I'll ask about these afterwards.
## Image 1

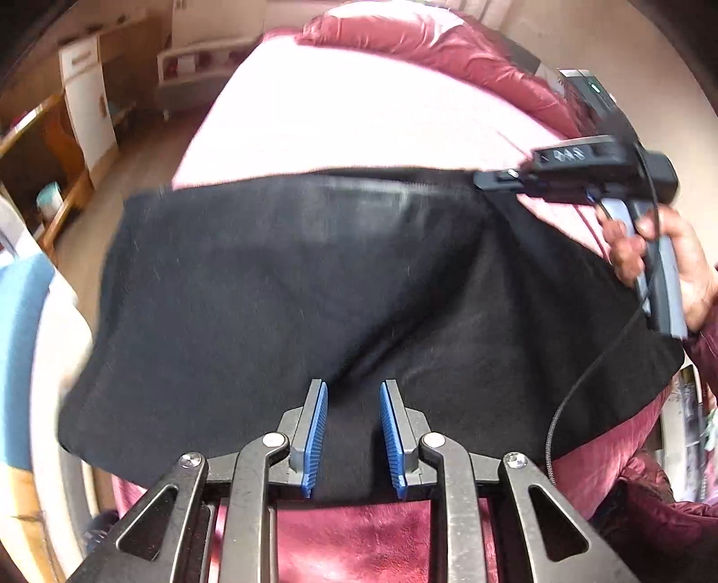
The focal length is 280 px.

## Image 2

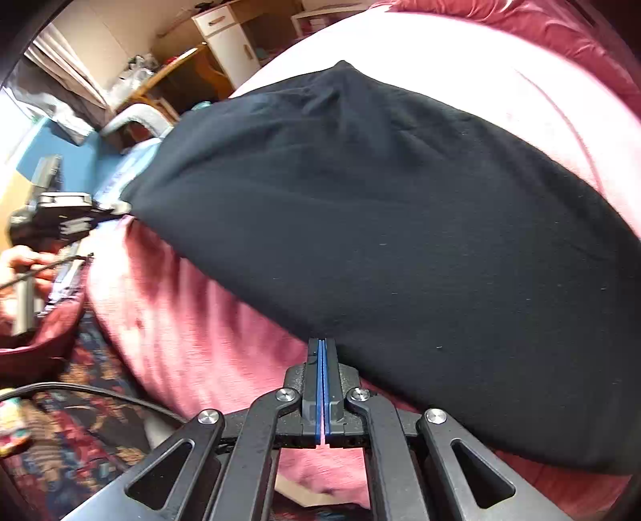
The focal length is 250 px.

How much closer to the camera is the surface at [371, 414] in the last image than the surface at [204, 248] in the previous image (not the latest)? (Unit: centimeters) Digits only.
8.1
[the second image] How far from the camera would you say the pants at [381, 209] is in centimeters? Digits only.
16.5
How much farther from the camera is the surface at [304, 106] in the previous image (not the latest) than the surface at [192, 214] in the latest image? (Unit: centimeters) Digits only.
6.8
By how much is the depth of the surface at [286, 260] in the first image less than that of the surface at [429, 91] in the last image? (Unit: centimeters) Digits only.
3.3
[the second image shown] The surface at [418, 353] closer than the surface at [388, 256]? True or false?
true
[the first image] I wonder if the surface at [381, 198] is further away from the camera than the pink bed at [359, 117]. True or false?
false
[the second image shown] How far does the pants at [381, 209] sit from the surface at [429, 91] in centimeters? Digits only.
17.3
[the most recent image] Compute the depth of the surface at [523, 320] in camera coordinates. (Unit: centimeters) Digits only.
11.0
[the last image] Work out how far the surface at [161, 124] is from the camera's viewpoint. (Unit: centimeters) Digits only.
65.4
